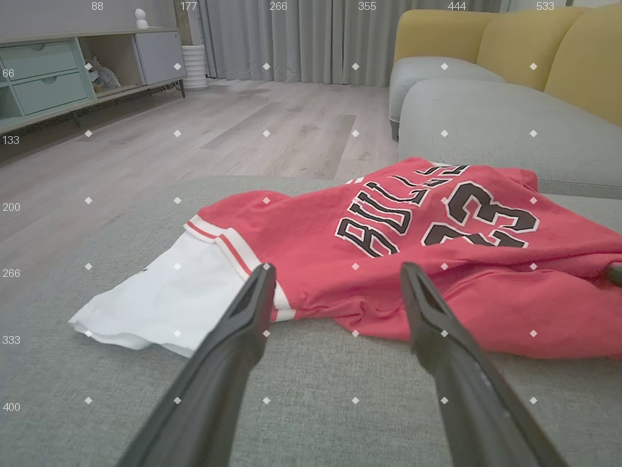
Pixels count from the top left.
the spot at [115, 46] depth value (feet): 7.1
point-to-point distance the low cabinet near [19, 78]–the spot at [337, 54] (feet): 8.7
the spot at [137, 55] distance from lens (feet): 7.2
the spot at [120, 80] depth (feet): 7.5
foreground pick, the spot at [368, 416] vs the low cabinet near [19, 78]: spot at [368, 416]
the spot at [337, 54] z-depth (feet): 10.8
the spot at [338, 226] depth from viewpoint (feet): 0.9
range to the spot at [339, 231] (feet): 0.9
